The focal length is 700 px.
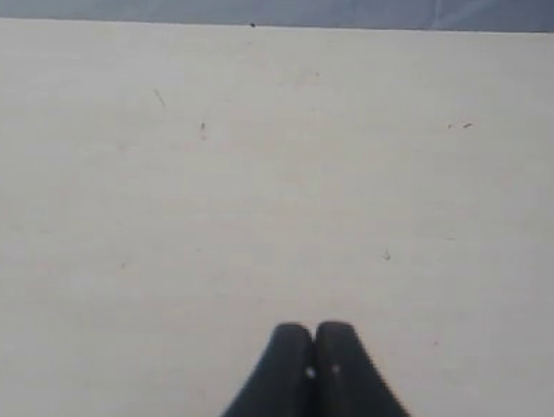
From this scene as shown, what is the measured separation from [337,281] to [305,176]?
0.346ft

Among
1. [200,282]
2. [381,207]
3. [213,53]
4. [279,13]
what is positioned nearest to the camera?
[200,282]

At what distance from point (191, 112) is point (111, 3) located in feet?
1.193

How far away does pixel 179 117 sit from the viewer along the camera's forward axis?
540 millimetres

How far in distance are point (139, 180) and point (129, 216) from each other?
39 millimetres

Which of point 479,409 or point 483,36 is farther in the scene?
point 483,36

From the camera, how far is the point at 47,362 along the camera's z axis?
349 millimetres

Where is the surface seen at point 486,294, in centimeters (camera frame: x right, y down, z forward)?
(11.7, 4.8, 38.4)

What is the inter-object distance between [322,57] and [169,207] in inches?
9.92

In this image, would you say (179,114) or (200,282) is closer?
(200,282)

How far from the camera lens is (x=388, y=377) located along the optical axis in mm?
338

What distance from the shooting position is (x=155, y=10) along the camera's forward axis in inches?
33.09

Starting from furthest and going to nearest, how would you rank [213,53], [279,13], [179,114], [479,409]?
[279,13]
[213,53]
[179,114]
[479,409]

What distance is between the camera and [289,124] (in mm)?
534

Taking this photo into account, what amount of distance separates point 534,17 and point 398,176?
0.449 metres

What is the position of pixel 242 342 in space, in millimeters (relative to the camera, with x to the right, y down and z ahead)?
(-17, 68, 357)

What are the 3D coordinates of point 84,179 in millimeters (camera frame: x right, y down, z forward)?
(-128, -19, 474)

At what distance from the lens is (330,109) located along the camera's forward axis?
0.552m

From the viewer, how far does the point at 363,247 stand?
416 mm

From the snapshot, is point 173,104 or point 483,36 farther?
point 483,36

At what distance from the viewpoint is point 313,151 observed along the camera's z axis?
0.502 meters

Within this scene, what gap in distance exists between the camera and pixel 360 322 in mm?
367

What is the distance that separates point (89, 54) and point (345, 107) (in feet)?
0.780
